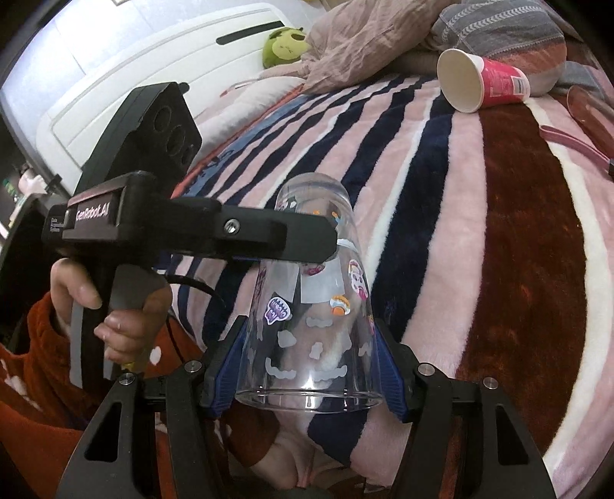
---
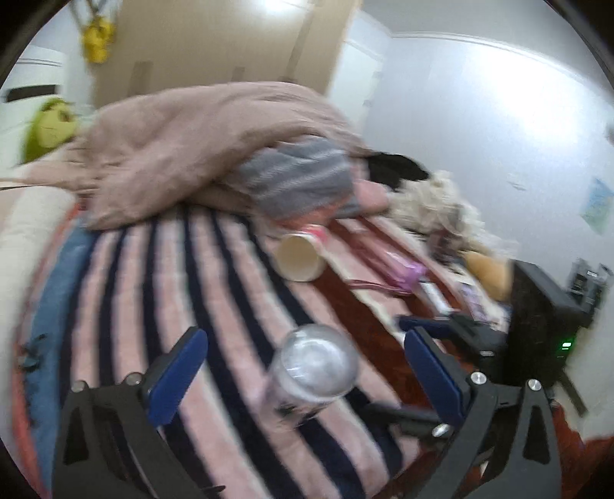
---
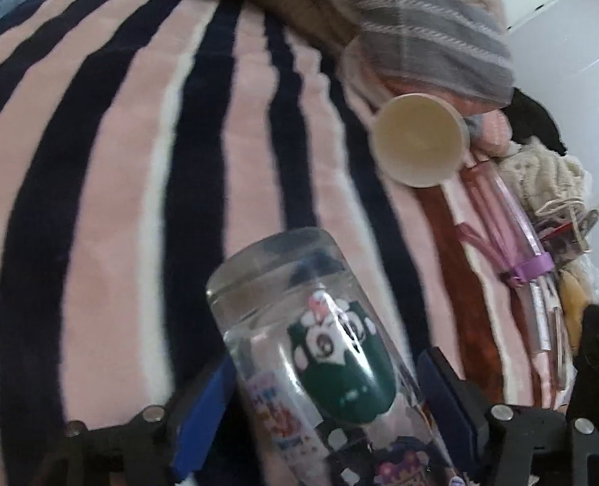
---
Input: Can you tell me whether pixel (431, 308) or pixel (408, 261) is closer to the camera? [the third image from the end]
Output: pixel (431, 308)
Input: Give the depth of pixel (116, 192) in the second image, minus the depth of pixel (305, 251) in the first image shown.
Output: 266 mm
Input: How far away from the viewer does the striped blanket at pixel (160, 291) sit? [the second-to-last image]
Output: about 289 mm
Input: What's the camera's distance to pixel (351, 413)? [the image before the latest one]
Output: about 232 mm
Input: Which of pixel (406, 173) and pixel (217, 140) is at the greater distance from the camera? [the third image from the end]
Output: pixel (217, 140)
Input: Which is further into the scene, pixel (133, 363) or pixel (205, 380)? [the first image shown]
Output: pixel (133, 363)
